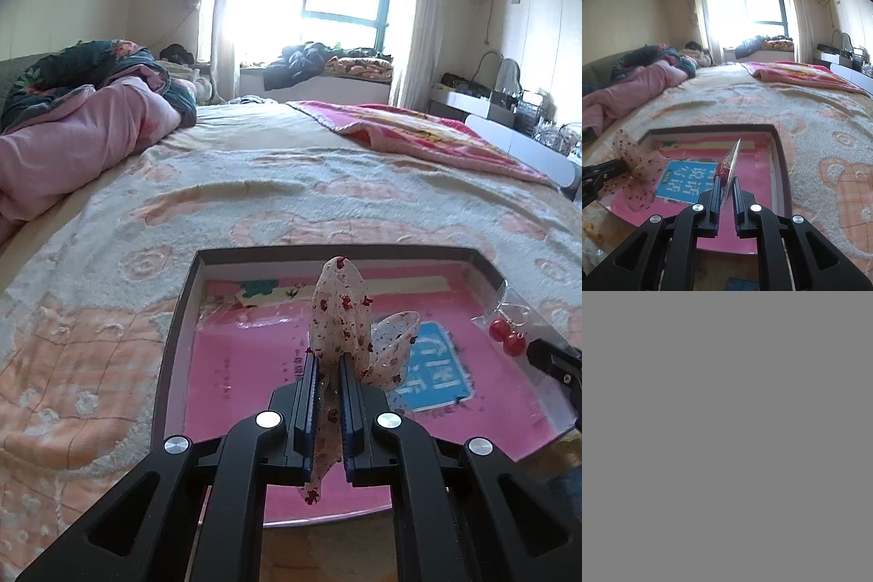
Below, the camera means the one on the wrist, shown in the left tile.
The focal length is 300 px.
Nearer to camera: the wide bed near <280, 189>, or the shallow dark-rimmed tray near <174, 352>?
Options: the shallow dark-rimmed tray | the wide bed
the shallow dark-rimmed tray
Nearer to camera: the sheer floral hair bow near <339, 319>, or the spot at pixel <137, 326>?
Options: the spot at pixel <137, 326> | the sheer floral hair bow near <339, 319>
the sheer floral hair bow near <339, 319>
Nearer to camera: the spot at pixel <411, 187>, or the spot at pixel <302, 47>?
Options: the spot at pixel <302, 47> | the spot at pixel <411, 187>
the spot at pixel <411, 187>
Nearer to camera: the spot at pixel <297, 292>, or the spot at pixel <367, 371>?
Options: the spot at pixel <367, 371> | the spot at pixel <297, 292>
the spot at pixel <367, 371>
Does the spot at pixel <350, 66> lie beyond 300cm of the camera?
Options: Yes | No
No
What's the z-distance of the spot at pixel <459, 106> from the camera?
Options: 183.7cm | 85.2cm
183.7cm
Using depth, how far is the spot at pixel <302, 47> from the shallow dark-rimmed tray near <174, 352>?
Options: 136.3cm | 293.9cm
293.9cm
